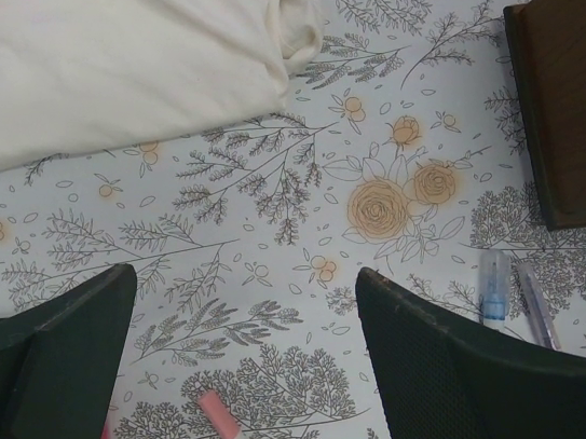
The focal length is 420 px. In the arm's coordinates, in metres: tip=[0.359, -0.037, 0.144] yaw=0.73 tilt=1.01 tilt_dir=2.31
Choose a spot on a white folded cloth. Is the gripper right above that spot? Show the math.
White folded cloth: at (94, 50)
Spot straight below the gripper: (248, 278)
Error right in the image: about -0.099 m
Error up in the image: about 0.145 m
Image right, in the arm's axes = (cos(yaw), sin(yaw)) = (cos(0.73), sin(0.73)) = (0.745, 0.667)
Image up, in the arm's axes = (-sin(yaw), cos(yaw)) = (-0.667, 0.745)
Move = error right * image right + error up * image up = -0.099 * (0.745, 0.667) + 0.145 * (-0.667, 0.745) = (-0.170, 0.042) m
New position = tip + move = (0.359, -0.037) + (-0.170, 0.042) = (0.189, 0.005) m
Length of the move = sqrt((-0.170)^2 + 0.042^2) = 0.175 m
Lined up (within 0.02 m)? 0.175 >= 0.02, so no
